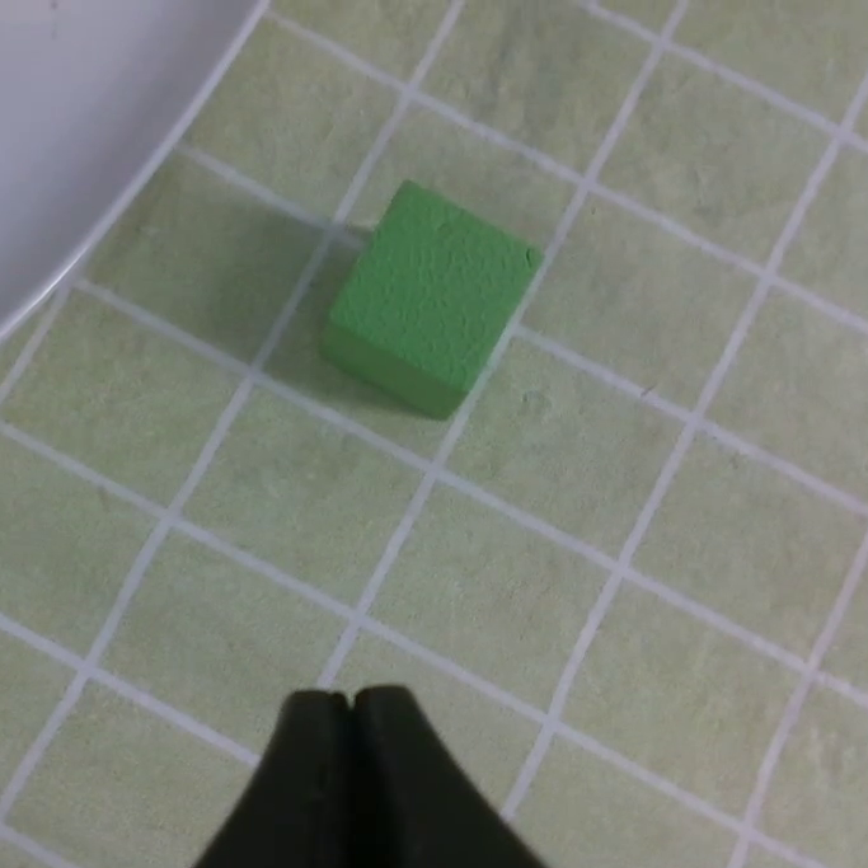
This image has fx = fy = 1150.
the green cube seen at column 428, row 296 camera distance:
24.1 centimetres
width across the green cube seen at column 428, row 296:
3.4 centimetres
